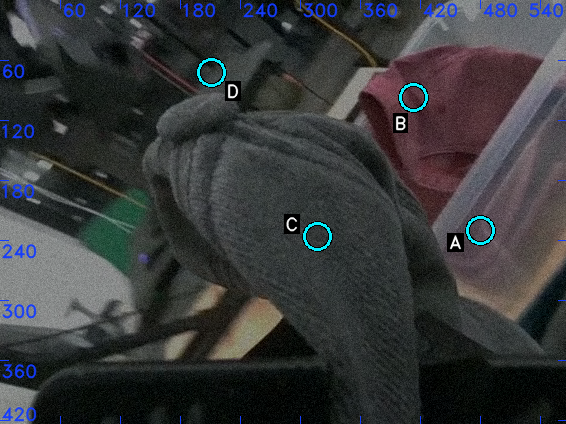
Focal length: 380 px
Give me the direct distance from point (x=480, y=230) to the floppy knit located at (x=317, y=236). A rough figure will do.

23 centimetres

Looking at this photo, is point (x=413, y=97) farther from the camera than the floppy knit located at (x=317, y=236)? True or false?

true

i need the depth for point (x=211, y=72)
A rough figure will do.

143 centimetres

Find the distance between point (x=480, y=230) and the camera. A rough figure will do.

27 centimetres

